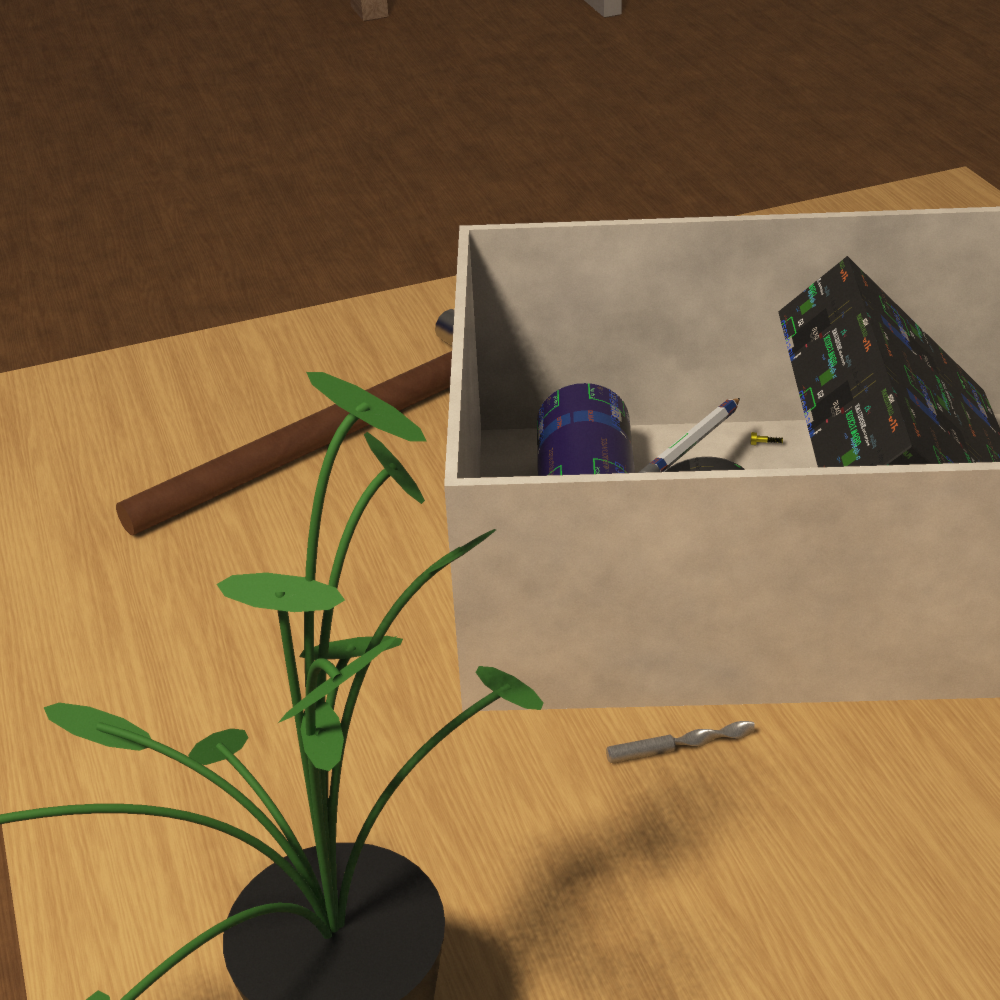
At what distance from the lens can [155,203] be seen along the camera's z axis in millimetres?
3111

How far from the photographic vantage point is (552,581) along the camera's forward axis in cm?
90.8

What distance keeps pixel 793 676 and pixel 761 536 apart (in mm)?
110

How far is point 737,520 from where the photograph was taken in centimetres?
88.1

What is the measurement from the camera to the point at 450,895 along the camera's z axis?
0.86 meters

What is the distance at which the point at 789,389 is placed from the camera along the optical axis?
1.18m

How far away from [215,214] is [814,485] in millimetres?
2371

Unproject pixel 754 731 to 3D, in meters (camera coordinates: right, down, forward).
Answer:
(0.150, 0.136, 0.947)

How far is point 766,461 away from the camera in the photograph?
3.790 feet

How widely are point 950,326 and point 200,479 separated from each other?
0.54m

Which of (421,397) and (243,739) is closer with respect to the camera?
(243,739)

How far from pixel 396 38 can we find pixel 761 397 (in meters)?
2.78

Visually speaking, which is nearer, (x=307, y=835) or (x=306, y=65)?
(x=307, y=835)

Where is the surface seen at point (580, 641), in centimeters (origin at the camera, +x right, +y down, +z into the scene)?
(4.7, 8.2, 93.6)

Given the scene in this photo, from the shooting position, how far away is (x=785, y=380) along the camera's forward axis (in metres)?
1.17

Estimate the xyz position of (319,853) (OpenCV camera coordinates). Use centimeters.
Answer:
(-7.8, 15.3, 69.7)

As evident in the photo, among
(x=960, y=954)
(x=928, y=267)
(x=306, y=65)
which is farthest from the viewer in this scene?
(x=306, y=65)

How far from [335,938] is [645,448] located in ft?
1.76

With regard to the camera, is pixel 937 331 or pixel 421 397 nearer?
pixel 937 331

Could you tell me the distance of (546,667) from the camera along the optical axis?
0.95 meters

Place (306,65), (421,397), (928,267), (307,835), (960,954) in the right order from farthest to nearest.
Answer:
(306,65) → (421,397) → (928,267) → (307,835) → (960,954)

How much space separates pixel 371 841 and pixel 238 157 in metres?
2.57

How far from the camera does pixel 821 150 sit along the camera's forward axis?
317.0 centimetres
